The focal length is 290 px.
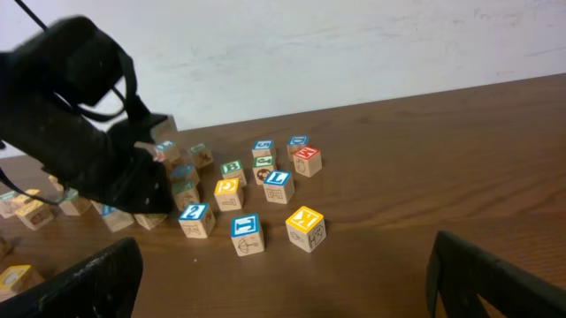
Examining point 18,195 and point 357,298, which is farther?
point 18,195

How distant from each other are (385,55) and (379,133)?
0.573 ft

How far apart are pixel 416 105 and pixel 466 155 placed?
0.604 ft

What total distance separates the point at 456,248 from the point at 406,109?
0.51 m

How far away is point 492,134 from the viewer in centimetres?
42.1

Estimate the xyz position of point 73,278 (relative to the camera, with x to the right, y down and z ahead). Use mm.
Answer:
(-48, 28, 66)

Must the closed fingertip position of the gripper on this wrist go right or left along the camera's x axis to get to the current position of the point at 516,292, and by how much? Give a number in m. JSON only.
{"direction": "right", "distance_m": 0.053}

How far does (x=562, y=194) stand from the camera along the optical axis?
0.30 meters

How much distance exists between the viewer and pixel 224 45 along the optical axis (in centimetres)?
55.2

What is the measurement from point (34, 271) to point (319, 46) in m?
0.54

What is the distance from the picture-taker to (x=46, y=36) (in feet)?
0.78

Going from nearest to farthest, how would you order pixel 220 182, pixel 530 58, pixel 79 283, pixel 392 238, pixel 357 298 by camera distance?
pixel 79 283
pixel 357 298
pixel 392 238
pixel 220 182
pixel 530 58

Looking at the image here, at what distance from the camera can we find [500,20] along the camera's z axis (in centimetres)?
50.9

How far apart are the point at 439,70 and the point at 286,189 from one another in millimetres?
421

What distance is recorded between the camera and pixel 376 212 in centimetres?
33.1

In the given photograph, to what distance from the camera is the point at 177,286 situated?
292mm

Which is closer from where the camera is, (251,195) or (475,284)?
(475,284)

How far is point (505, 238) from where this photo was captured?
0.890ft

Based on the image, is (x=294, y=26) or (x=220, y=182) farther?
(x=294, y=26)

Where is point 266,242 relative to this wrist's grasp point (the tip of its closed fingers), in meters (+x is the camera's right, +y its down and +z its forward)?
(-0.015, 0.061, 0.227)

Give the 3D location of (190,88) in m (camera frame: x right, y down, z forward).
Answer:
(-0.188, -0.144, 0.600)

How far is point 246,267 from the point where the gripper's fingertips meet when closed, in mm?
220

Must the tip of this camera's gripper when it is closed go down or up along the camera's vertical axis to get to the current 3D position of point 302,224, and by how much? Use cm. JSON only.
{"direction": "down", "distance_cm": 3.4}

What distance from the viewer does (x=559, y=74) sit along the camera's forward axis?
0.55m

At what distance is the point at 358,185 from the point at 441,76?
351mm

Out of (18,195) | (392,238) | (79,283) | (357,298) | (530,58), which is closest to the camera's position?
(79,283)

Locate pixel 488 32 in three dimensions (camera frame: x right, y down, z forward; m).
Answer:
(0.382, -0.230, 0.520)
